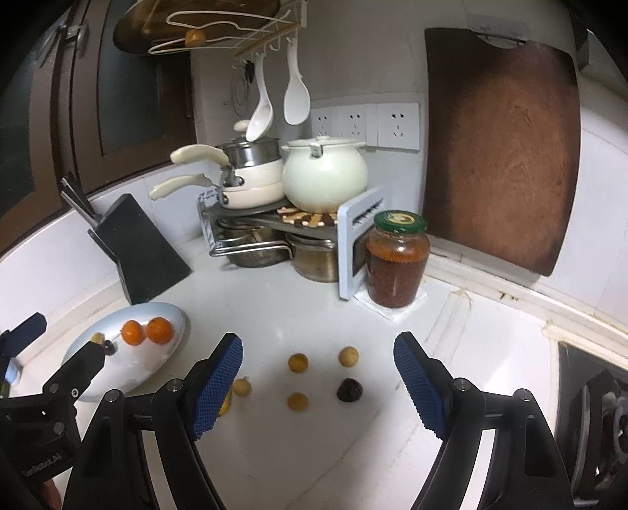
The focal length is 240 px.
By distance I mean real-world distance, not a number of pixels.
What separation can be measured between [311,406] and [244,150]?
457 mm

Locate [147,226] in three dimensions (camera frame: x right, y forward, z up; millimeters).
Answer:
(-347, 400, 87)

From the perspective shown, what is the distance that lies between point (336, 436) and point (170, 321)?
337 millimetres

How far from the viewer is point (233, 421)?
0.236 metres

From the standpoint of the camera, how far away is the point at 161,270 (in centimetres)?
45.5

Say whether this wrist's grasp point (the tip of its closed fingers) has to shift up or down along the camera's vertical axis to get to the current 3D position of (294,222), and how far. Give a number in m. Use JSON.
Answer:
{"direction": "up", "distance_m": 0.115}

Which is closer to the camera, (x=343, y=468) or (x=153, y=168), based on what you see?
(x=343, y=468)

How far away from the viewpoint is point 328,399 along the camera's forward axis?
263 mm

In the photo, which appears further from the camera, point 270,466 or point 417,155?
point 417,155

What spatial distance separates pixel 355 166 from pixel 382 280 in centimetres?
19.2

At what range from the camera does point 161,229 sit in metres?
0.522

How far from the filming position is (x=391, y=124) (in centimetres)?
38.1

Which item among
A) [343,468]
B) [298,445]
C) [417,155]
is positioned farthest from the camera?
[417,155]

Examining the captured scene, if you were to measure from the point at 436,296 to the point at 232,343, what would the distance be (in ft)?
1.324

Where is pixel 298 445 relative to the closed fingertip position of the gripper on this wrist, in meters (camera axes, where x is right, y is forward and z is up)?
(-0.022, 0.082, -0.156)

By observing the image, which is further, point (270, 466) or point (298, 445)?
point (298, 445)

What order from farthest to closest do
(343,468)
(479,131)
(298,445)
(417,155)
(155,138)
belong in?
(155,138)
(417,155)
(479,131)
(298,445)
(343,468)

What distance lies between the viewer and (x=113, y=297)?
17.27 inches

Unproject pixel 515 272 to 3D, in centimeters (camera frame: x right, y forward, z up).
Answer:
(37.2, 34.3, -0.5)

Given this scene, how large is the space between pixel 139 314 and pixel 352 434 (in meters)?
0.436

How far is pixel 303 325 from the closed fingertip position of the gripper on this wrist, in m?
0.255

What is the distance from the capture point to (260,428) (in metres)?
0.230

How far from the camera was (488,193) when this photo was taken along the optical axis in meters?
0.303

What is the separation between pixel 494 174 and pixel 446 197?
0.099 m

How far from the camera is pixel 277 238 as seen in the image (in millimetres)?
499

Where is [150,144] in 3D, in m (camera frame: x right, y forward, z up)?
(-0.441, 0.463, 0.329)

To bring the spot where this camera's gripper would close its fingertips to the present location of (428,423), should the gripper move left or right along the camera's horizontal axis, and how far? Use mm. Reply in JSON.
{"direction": "right", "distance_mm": 38}
